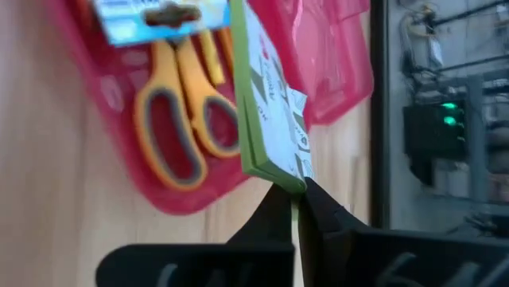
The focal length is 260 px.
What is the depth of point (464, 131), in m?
1.760
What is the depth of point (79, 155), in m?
0.140
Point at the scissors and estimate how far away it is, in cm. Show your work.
Location: (184, 119)
Edge pixels: (138, 139), (215, 88)
Span in pixels = √((215 - 138)² + (139 - 88)²) = 92 px
Physical span ≈ 6.2 cm
Depth = focal length × physical span / span in pixels = 260 × 6.2 / 92 = 17.5 cm
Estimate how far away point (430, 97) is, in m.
1.890
